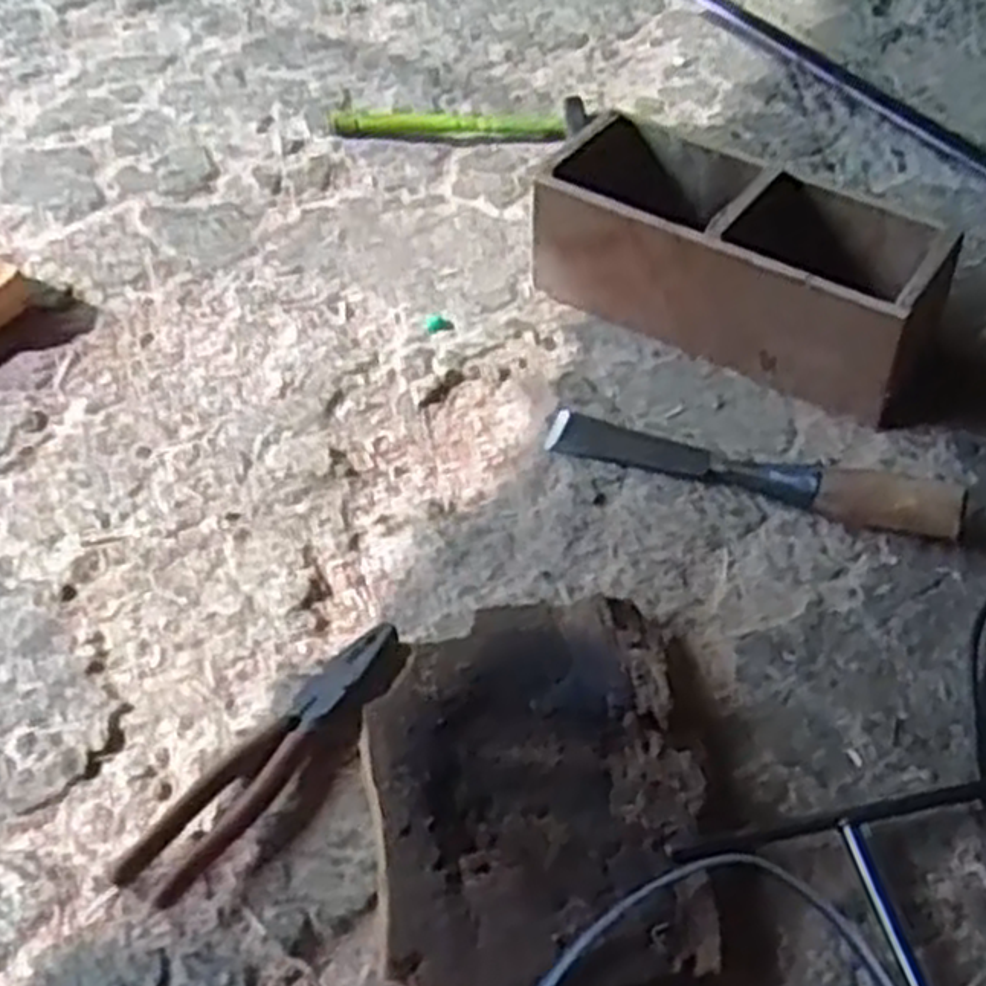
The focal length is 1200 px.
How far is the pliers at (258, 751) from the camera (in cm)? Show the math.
Opposite edges: (122, 886), (388, 622)
Physical size across the view ≈ 20.3 cm
Size in pixels = sqrt((388 - 122)^2 + (886 - 622)^2) = 375 px
Distance = focal length * physical size / size in pixels = 1200 * 20.3 / 375 = 65.0 cm
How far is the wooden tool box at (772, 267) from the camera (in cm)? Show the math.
Opposite edges: (532, 188), (935, 337)
Physical size across the view ≈ 32.2 cm
Size in pixels = sqrt((935 - 532)^2 + (337 - 188)^2) = 430 px
Distance = focal length * physical size / size in pixels = 1200 * 32.2 / 430 = 89.9 cm
